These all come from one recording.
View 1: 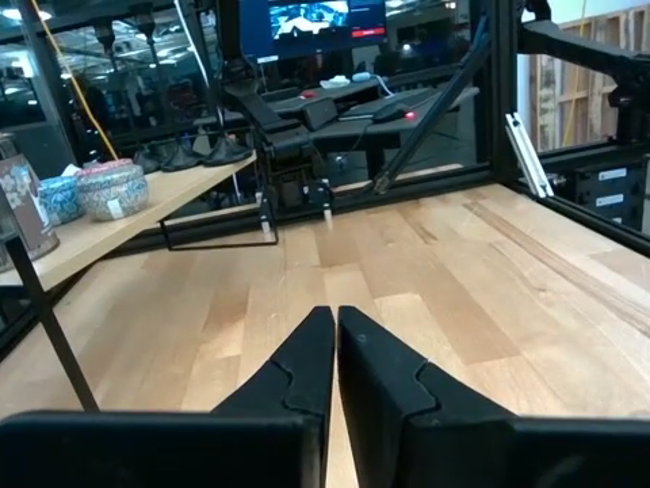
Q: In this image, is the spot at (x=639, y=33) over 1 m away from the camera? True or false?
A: True
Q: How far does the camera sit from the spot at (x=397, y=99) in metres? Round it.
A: 1.4 m
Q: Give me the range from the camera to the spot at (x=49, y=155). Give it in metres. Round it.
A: 2.8 m
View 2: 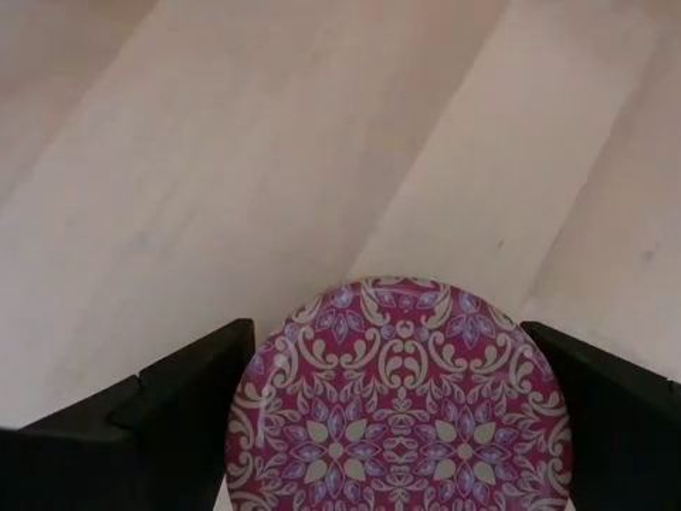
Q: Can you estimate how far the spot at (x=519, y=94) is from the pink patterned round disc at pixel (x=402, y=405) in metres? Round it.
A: 0.1 m
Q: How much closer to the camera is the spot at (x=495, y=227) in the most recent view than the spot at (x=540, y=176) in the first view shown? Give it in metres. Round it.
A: 0.6 m
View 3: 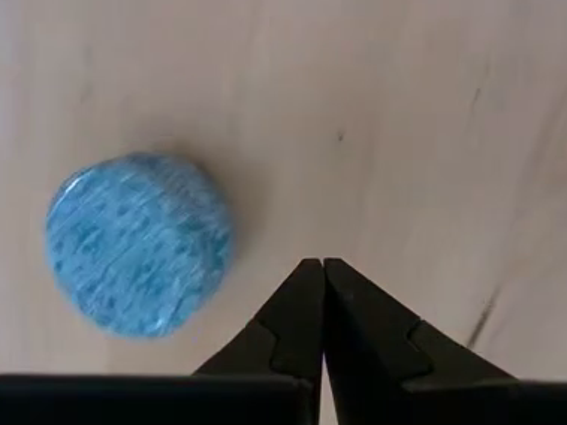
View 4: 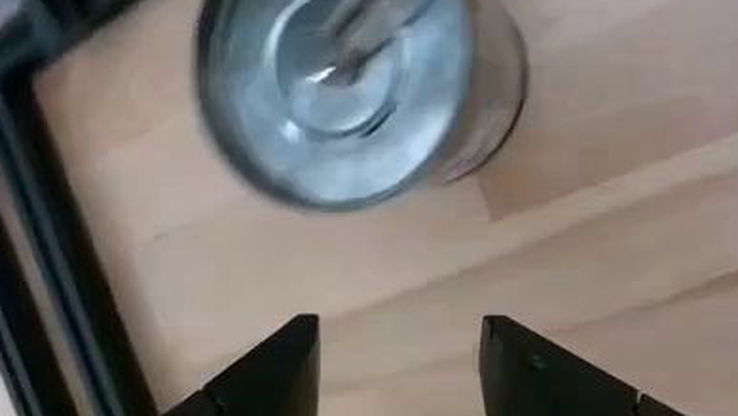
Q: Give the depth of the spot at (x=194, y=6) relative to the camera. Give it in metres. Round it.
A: 0.3 m
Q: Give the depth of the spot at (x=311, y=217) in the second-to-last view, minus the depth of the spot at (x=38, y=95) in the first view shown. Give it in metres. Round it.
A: -2.7 m
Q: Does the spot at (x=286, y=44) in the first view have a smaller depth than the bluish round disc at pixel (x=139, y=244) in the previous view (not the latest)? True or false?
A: False
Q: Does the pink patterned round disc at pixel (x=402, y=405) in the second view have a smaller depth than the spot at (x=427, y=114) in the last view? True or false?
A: True
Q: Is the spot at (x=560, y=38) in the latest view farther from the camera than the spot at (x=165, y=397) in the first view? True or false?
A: False
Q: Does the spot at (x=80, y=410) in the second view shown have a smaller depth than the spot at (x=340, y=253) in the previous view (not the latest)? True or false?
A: True
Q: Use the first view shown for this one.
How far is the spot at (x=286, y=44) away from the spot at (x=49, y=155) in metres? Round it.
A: 2.1 m
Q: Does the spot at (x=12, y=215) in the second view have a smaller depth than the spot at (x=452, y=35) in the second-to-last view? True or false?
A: True
